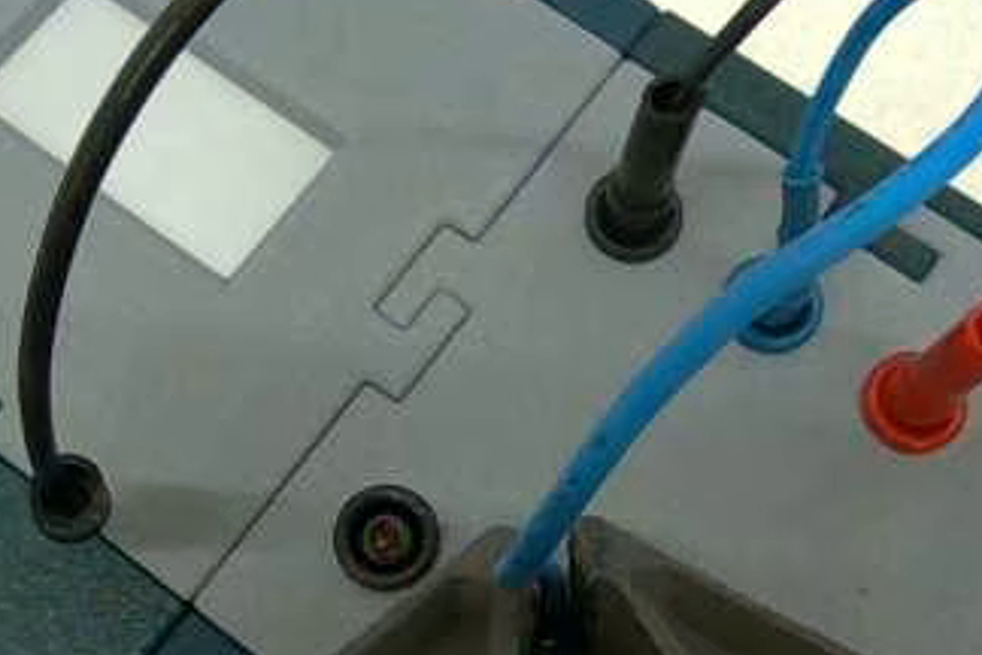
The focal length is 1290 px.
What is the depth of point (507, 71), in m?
0.19
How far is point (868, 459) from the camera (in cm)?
17.2
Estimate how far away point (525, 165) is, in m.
0.18
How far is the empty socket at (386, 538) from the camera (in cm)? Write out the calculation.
True size ~ 1.4 cm
Opposite edges: (334, 538), (440, 538)
Size in the image = 440 - 334 = 106 px
Distance from the camera = focal length * true size / size in the image = 1290 * 1.4 / 106 = 17.0 cm
